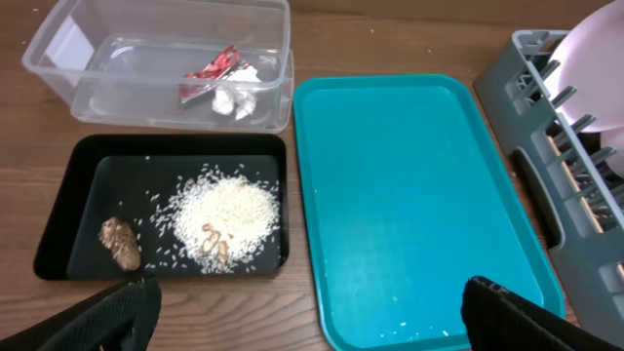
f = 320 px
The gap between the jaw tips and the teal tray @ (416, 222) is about 36.9 centimeters.
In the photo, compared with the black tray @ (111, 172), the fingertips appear lower.
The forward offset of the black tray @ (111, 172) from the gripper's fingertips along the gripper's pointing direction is 31.2 centimeters.
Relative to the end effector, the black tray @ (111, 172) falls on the left.
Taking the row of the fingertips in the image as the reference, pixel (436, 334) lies below it.
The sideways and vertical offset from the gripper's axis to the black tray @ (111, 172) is 27.2 centimeters to the left and 10.9 centimeters down.
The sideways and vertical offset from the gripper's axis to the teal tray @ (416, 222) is 14.2 centimeters to the right and 17.6 centimeters down.
